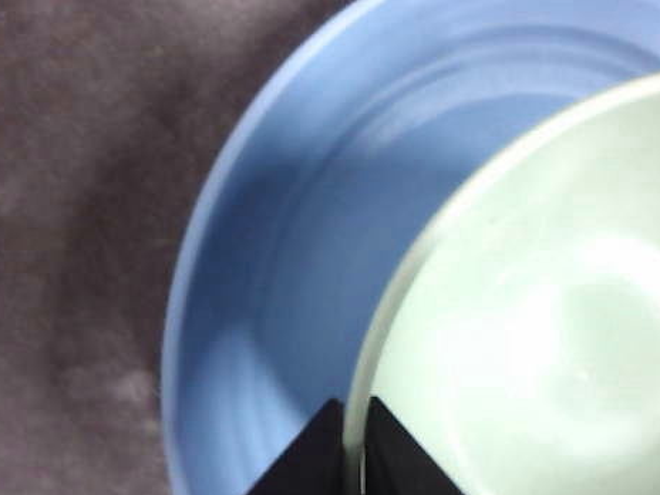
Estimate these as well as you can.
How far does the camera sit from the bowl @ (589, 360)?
about 0.167 m
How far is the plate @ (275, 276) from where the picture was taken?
about 0.153 m
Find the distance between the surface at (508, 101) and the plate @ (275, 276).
about 0.078 m
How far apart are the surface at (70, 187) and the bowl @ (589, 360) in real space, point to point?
about 0.136 m
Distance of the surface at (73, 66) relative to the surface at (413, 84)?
about 0.081 m
